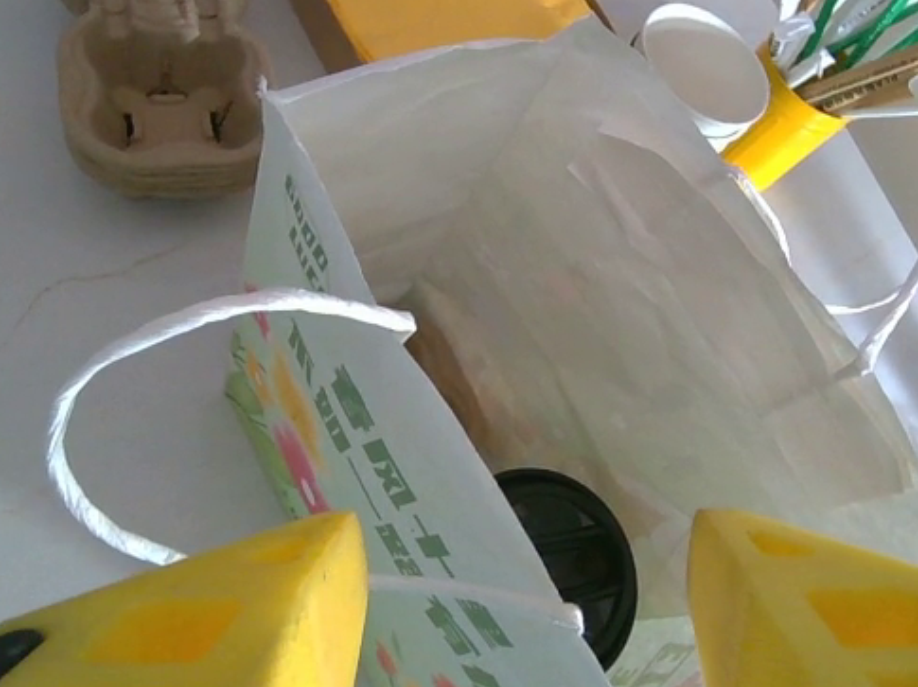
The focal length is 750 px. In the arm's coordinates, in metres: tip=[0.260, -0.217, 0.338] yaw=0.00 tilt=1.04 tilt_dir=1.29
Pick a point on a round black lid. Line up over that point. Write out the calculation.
Round black lid: at (570, 547)
Spot straight below the gripper: (243, 662)
Offset right in the image ~ 0.109 m
Offset up in the image ~ 0.038 m
Image right, in the arm's axes = (cos(yaw), sin(yaw)) = (cos(0.00), sin(0.00)) = (1.000, 0.000)
Image up, in the arm's axes = (-sin(yaw), cos(yaw)) = (0.000, 1.000)
Move = offset right * image right + offset up * image up = 0.109 * (1.000, 0.000) + 0.038 * (0.000, 1.000) = (0.109, 0.038) m
Goal = tip + move = (0.260, -0.217) + (0.109, 0.038) = (0.369, -0.179) m
Distance to move = sqrt(0.109**2 + 0.038**2) = 0.115 m
Lined up already (within 0.02 m)? 0.115 >= 0.02, so no
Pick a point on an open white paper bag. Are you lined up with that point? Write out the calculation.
Open white paper bag: at (663, 292)
Spot straight below the gripper: (243, 662)
Offset right in the image ~ 0.106 m
Offset up in the image ~ 0.114 m
Image right, in the arm's axes = (cos(yaw), sin(yaw)) = (cos(0.00), sin(0.00)) = (1.000, 0.000)
Image up, in the arm's axes = (-sin(yaw), cos(yaw)) = (0.000, 1.000)
Move = offset right * image right + offset up * image up = 0.106 * (1.000, 0.000) + 0.114 * (0.000, 1.000) = (0.106, 0.114) m
Goal = tip + move = (0.260, -0.217) + (0.106, 0.114) = (0.366, -0.103) m
Distance to move = sqrt(0.106**2 + 0.114**2) = 0.156 m
Lined up (within 0.02 m)? 0.156 >= 0.02, so no
